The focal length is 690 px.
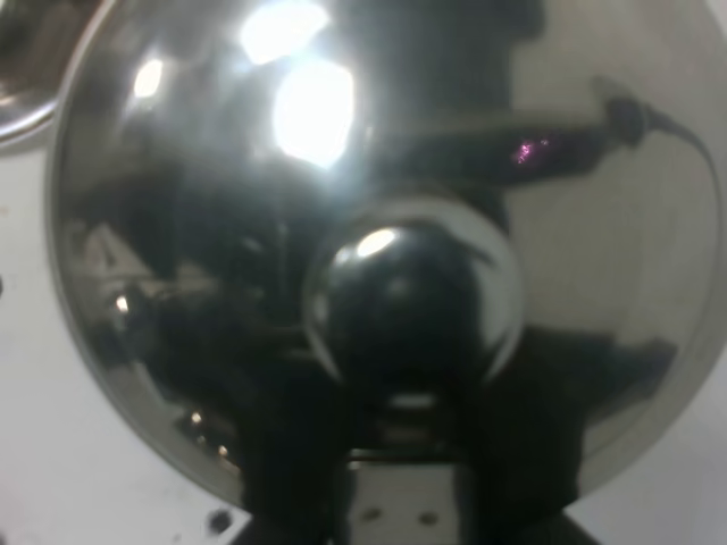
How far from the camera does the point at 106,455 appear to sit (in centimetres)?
22.7

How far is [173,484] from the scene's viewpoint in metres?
0.234

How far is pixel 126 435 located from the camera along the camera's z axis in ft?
0.743

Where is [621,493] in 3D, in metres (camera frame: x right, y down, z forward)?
(0.100, 0.086, 0.274)

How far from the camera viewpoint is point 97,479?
0.749 feet

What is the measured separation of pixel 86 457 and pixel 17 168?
93 mm

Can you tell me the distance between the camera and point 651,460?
0.273 meters

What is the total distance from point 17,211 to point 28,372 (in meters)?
0.050

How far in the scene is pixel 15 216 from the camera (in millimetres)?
205

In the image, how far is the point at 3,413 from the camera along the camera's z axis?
0.713ft

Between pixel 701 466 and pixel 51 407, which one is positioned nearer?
pixel 51 407

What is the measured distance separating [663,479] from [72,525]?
0.219 m

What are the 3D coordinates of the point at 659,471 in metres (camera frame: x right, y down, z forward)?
(0.115, 0.078, 0.274)

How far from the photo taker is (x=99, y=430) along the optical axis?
22.5cm

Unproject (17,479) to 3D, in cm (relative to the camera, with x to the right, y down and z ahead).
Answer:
(-11.1, 6.6, 22.2)

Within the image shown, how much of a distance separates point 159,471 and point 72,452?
0.028 meters

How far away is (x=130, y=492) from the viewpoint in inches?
9.10

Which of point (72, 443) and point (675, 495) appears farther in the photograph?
point (675, 495)

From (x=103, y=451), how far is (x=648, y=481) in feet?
0.666

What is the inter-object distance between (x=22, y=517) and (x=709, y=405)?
25.0 centimetres
